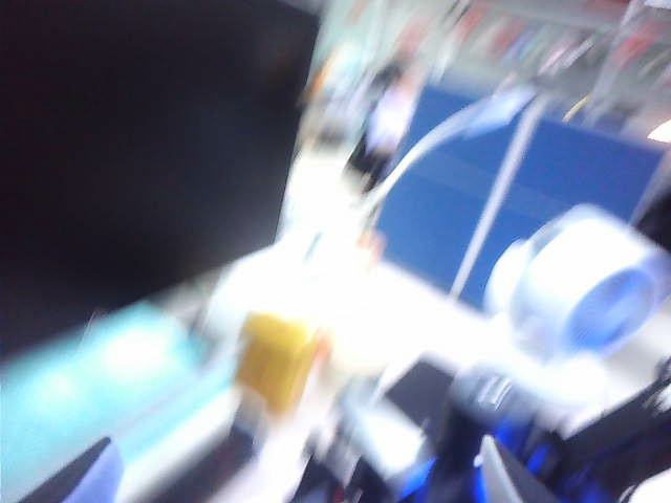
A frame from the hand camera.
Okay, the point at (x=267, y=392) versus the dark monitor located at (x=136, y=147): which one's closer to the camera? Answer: The dark monitor located at (x=136, y=147).
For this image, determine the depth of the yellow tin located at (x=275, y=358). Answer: ~55.4 cm.
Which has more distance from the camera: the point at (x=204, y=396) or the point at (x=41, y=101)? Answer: The point at (x=204, y=396).
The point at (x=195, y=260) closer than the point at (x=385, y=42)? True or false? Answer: True.
